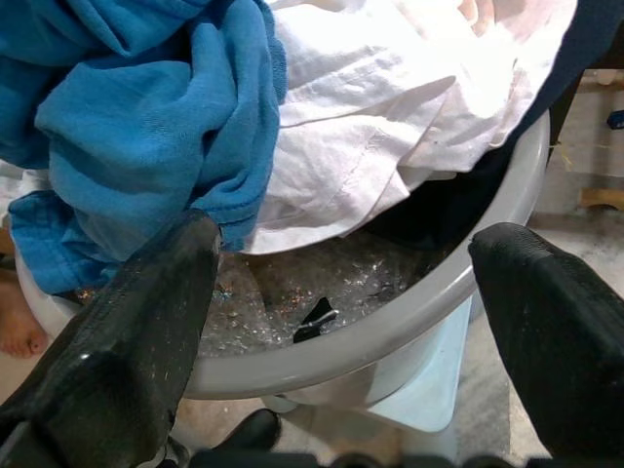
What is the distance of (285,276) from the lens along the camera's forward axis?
0.708 feet

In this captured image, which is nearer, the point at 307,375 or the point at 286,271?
the point at 307,375

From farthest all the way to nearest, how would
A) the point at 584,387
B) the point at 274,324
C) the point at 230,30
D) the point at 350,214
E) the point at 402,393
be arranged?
the point at 402,393
the point at 274,324
the point at 350,214
the point at 230,30
the point at 584,387

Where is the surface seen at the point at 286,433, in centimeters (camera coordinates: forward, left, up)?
(66.1, 4.7, -34.4)

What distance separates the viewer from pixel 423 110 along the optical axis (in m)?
0.160

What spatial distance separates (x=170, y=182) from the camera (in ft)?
0.404

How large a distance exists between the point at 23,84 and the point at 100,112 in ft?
0.150

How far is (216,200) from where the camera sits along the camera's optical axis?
136mm

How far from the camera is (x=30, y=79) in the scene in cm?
13.9

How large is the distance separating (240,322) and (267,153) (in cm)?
9.4

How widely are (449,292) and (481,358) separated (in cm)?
58.8

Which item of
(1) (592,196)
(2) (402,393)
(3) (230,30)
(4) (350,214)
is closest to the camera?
(3) (230,30)

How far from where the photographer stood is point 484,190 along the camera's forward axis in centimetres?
18.6

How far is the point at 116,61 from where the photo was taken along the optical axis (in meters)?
0.127

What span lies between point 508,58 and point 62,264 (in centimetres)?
22.3

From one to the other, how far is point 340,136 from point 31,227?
15.5 centimetres

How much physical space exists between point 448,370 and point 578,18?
33.8 centimetres

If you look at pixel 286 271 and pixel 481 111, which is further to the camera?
pixel 286 271

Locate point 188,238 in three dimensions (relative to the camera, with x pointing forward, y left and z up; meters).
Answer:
(0.083, 0.027, -0.002)

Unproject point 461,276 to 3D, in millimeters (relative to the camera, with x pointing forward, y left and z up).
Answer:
(148, -56, -17)

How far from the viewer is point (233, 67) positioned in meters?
0.136

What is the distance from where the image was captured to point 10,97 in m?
0.138

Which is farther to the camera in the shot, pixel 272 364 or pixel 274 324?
pixel 274 324
